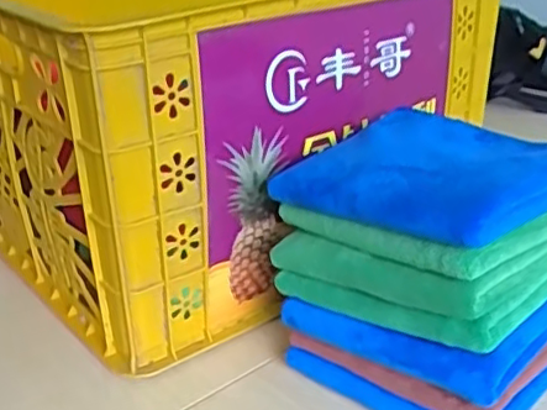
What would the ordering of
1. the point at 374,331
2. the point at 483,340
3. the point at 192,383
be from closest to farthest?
1. the point at 483,340
2. the point at 374,331
3. the point at 192,383

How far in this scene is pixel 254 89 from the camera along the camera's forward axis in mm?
566

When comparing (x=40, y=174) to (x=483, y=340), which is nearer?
(x=483, y=340)

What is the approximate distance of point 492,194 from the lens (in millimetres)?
460

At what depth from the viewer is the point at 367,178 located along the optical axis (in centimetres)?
49.6

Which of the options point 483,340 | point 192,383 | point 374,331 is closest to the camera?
point 483,340

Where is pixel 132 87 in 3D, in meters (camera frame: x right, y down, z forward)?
(-0.097, -0.081, 0.498)

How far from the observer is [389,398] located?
0.521m

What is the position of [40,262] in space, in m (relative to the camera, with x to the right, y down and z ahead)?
(-0.228, 0.056, 0.701)

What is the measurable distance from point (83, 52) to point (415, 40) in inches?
13.13

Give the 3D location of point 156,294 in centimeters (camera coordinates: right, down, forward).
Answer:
(-9.1, 6.9, 55.9)

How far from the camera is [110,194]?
50.9 cm

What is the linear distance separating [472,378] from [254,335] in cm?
21.6

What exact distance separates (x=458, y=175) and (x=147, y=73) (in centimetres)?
22.3

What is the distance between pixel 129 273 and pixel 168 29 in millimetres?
182

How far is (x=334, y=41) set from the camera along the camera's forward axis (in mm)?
605

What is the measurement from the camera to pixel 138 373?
1.924 feet

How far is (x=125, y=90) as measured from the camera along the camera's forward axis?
0.494 m

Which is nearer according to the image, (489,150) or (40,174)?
(489,150)

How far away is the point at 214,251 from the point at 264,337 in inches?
3.78

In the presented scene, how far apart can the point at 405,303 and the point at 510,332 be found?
73 millimetres

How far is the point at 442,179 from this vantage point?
1.560 feet
